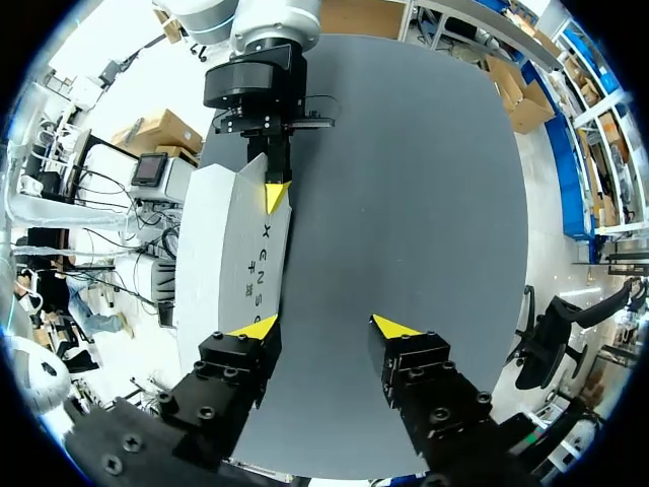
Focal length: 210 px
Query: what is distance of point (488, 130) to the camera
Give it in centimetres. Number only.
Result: 32.4
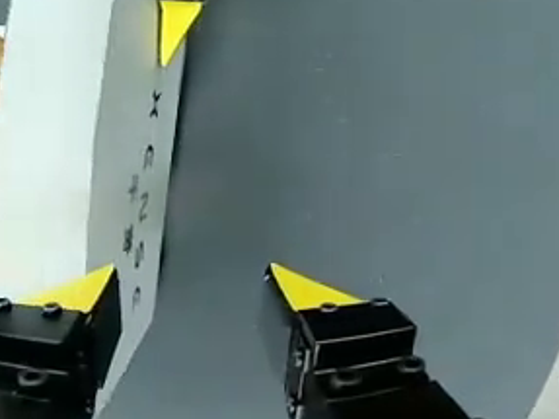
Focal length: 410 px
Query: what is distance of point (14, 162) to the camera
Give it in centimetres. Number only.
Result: 9.7
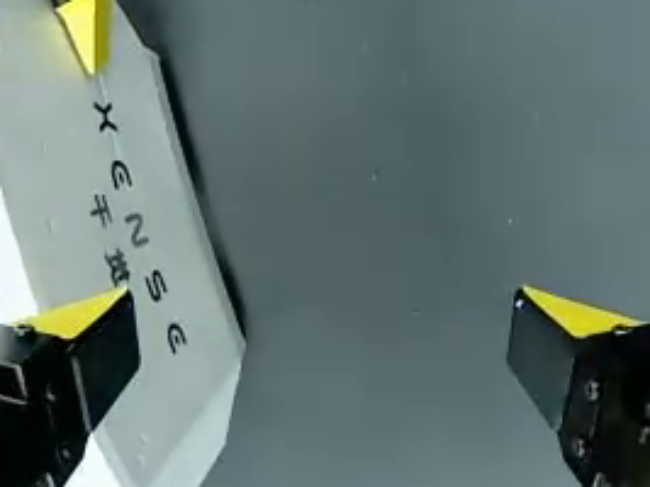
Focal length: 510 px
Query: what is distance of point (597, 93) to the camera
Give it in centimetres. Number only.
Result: 29.5
